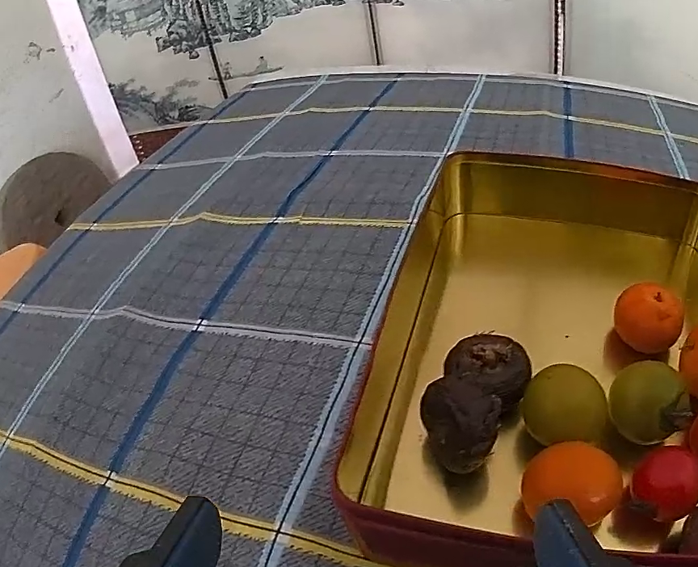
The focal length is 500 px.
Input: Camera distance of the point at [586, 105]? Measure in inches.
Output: 18.5 inches
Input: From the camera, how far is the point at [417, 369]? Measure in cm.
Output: 23.4 centimetres
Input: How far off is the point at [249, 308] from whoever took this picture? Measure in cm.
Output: 29.5 centimetres
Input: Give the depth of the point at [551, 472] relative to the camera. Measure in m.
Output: 0.158 metres
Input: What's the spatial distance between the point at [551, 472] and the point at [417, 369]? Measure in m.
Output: 0.090 metres
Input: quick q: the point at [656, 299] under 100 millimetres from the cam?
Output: no
